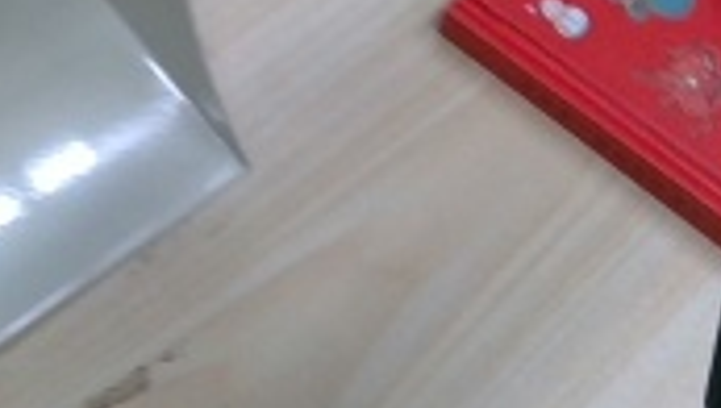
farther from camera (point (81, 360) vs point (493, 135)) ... point (493, 135)
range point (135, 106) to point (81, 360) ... 6.8 cm
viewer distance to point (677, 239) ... 24.2 cm
